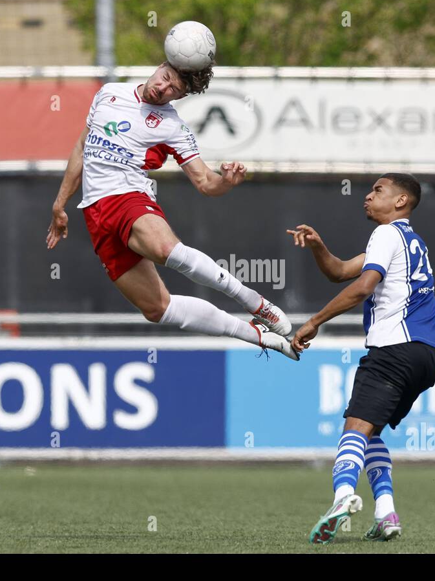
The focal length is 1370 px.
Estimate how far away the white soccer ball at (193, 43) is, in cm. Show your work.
Edges: (163, 46), (216, 46)
Actual size ≈ 26.7 cm
Size in the image = 216 - 163 = 53 px
Depth = focal length * actual size / size in the image = 1370 * 26.7 / 53 = 690.2 cm
